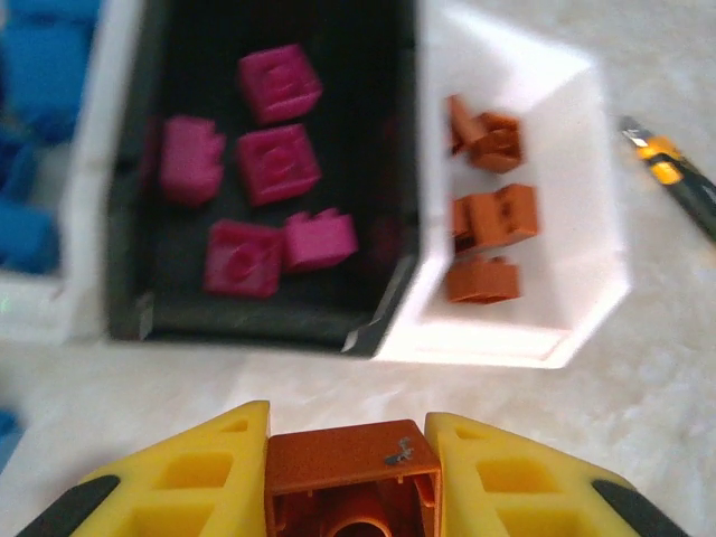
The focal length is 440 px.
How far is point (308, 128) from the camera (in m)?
0.262
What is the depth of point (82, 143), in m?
0.147
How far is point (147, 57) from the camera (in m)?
0.160
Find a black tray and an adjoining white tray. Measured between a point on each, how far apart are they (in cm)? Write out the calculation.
Black tray: at (356, 41), depth ~ 23.8 cm
Adjoining white tray: at (508, 69), depth ~ 25.7 cm
Gap in the image plane ~ 9.0 cm
Depth gap = 25.7 - 23.8 = 1.9 cm
Straight-line distance = sqrt(gap in the image plane**2 + depth gap**2) = sqrt(9.0**2 + 1.9**2) = 9.2 cm
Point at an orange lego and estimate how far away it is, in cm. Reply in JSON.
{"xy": [361, 478], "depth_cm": 7.4}
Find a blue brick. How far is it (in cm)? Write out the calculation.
Position in the image: (46, 58)
Edge pixels: (41, 136), (46, 25)
Size in pixels = sqrt((46 - 41)**2 + (136 - 25)**2) = 111 px
Actual size ~ 4.8 cm
Depth = focal length * actual size / size in pixels = 440 * 4.8 / 111 = 19.0 cm
